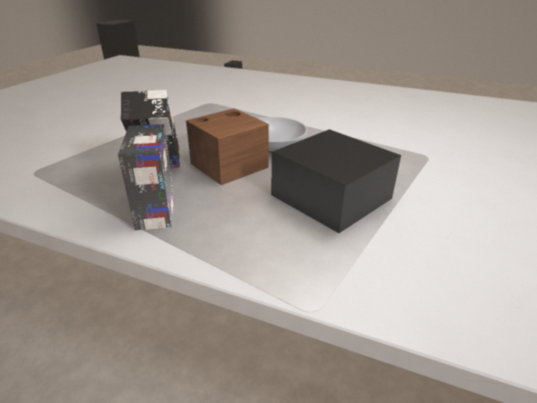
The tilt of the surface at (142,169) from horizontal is 90 degrees.
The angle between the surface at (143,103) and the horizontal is 36 degrees.
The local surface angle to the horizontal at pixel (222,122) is 0 degrees.
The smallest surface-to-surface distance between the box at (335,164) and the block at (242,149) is 2.7 inches.
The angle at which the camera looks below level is 33 degrees.
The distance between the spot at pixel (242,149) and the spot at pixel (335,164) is 6.3 inches.
